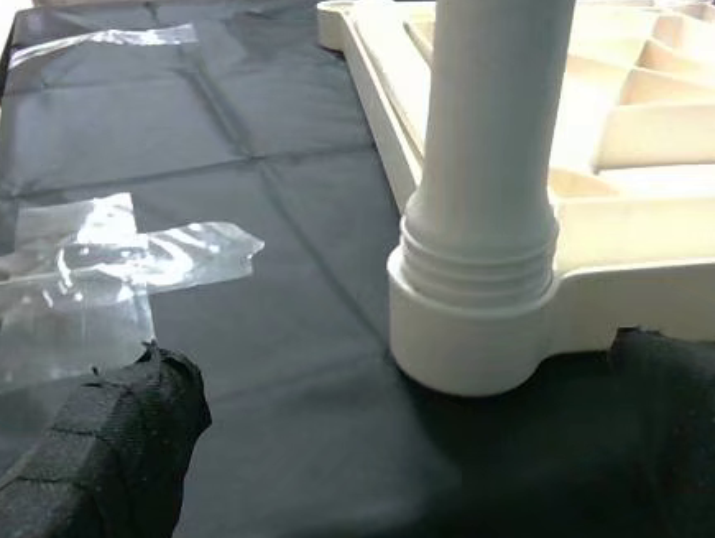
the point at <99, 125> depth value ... 454 mm
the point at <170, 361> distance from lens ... 93 mm
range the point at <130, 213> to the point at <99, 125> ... 139 mm
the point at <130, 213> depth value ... 345 mm
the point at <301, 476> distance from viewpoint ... 193 mm
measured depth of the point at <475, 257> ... 204 mm
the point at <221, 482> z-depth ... 191 mm
